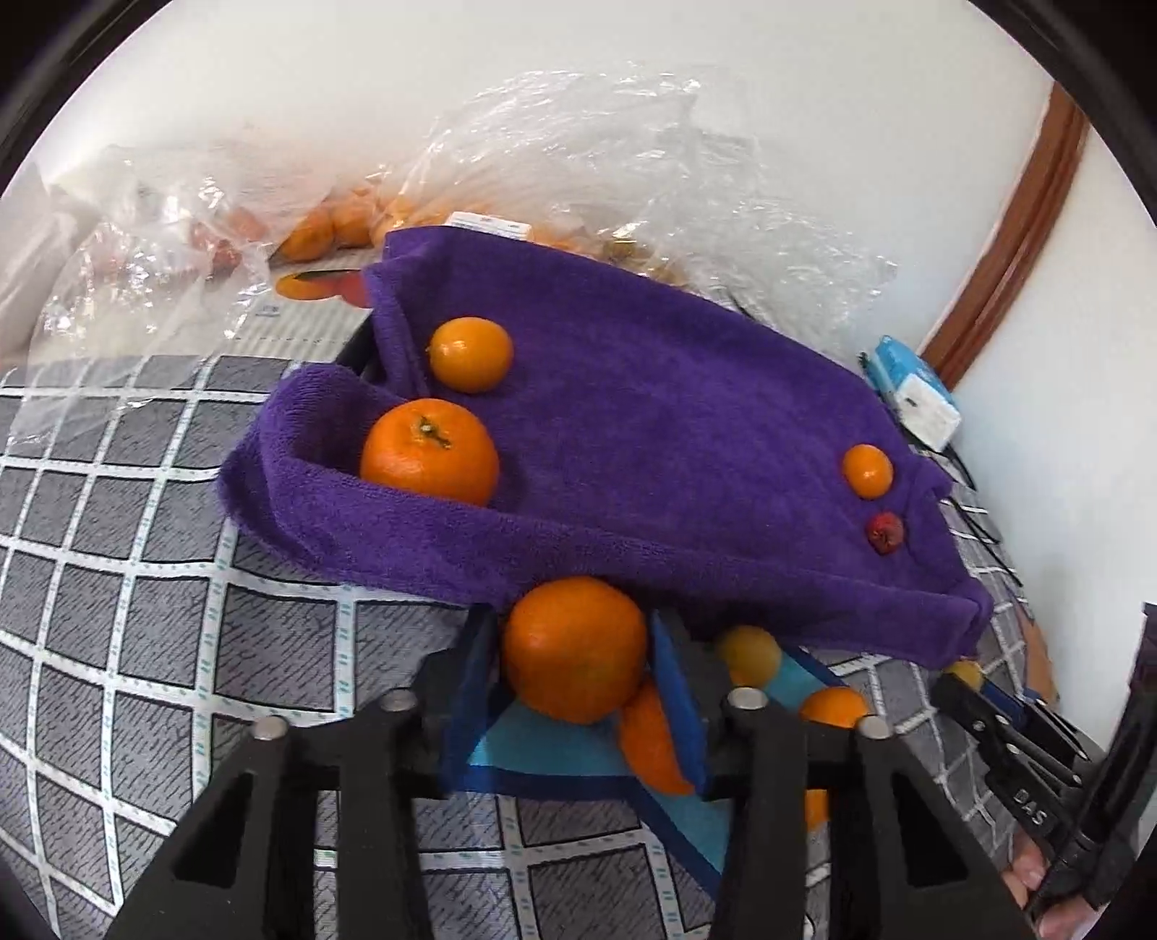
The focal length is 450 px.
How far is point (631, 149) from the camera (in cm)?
26.3
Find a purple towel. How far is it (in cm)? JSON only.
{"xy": [672, 442], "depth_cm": 20.2}
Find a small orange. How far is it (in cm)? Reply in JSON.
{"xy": [427, 445], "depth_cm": 11.4}
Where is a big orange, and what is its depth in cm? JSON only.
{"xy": [576, 634], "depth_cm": 10.1}
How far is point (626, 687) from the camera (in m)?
0.105
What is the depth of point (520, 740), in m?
0.108
